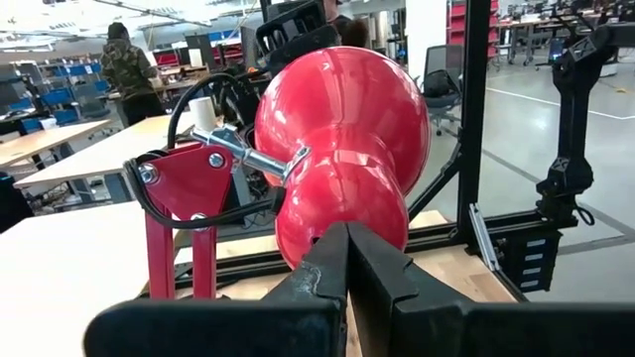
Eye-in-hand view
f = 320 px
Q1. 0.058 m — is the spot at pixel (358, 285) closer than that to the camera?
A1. no

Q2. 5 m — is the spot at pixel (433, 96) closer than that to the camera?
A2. yes

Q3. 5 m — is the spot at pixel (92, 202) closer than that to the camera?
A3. yes

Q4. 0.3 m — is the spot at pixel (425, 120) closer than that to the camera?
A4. yes

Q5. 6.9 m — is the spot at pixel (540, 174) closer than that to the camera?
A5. yes

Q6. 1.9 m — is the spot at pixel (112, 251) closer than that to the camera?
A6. yes

